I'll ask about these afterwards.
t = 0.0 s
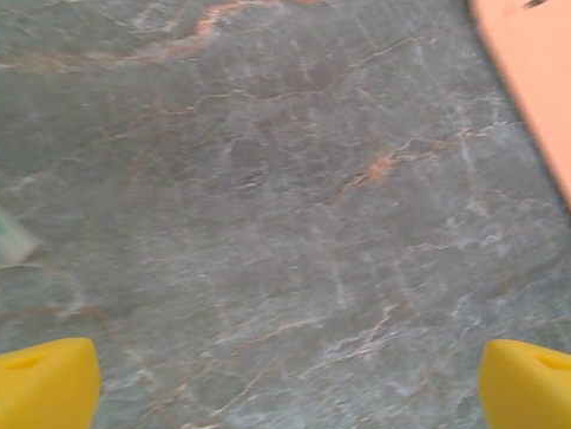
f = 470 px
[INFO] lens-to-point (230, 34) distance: 22.5 cm
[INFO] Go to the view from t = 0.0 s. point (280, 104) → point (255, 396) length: 13.5 cm
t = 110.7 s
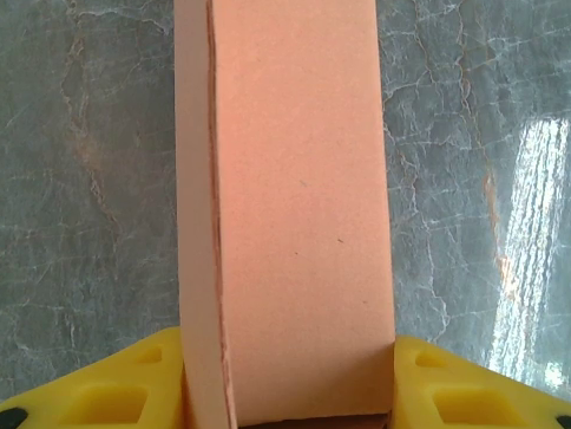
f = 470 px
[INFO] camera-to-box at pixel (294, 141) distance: 8.0 cm
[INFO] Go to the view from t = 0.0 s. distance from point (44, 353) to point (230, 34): 18.3 cm
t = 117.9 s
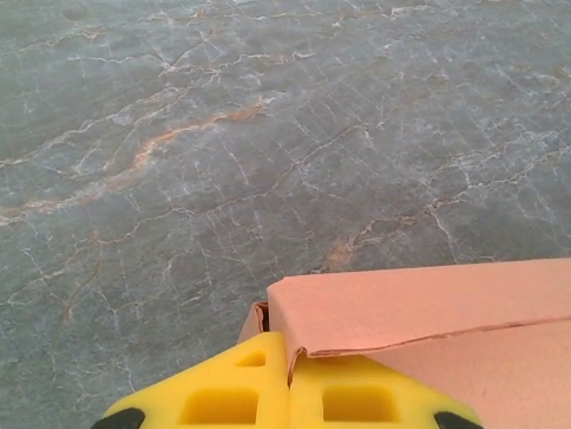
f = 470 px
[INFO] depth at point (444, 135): 28.2 cm
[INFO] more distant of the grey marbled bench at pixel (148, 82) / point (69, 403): The grey marbled bench at pixel (148, 82)
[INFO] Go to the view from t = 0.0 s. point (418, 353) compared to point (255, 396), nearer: Point (255, 396)
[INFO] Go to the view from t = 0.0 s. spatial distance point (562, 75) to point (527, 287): 14.9 cm
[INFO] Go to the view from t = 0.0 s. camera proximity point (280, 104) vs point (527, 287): Point (280, 104)
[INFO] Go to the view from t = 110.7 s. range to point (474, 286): 19.1 cm
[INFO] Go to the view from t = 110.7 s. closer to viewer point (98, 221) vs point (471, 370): Point (471, 370)
